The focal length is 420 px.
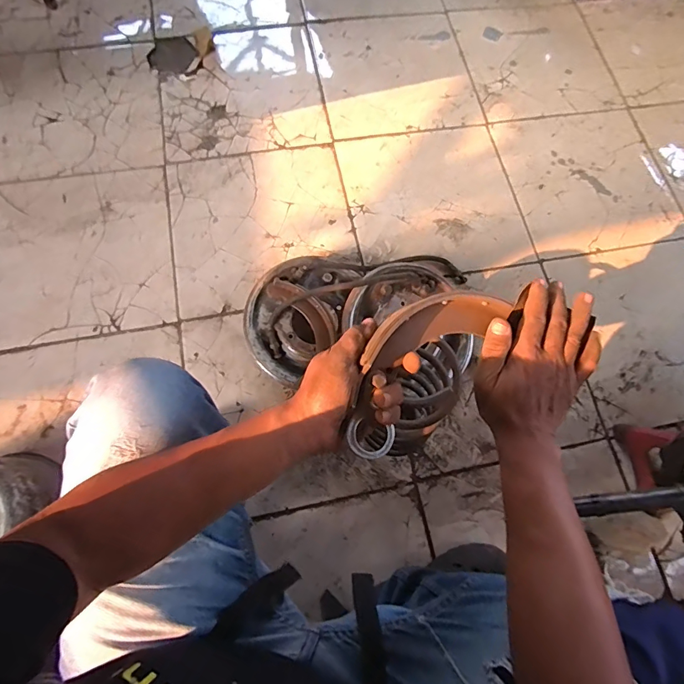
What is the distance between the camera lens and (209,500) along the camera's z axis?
13.39 inches

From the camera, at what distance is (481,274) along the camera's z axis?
0.95 meters

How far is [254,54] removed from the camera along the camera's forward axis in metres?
1.11

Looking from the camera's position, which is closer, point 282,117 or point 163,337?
point 163,337

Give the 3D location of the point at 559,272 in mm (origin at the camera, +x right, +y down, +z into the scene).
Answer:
(497, -159, 962)

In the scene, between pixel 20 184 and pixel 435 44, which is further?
pixel 435 44

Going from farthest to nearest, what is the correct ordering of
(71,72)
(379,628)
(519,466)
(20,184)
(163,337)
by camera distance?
1. (71,72)
2. (20,184)
3. (163,337)
4. (379,628)
5. (519,466)

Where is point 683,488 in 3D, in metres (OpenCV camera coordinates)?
(0.446, 0.191, 0.548)

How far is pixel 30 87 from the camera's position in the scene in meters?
1.06

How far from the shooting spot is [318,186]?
3.296ft

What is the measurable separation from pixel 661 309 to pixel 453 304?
0.83m

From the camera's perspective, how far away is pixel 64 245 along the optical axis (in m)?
0.91

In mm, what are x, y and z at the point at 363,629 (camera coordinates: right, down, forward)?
(23, 299, 436)

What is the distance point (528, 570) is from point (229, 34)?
1.37m

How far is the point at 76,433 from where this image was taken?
0.40m

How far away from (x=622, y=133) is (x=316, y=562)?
1.28 meters

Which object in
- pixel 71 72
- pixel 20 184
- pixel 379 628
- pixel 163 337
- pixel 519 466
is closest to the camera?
pixel 519 466

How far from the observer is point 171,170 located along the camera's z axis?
3.305ft

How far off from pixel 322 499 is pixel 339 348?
496 mm

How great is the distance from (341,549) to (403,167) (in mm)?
861

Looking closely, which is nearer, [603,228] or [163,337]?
[163,337]

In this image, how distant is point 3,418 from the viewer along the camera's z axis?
789 millimetres

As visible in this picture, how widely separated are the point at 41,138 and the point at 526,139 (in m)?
1.20
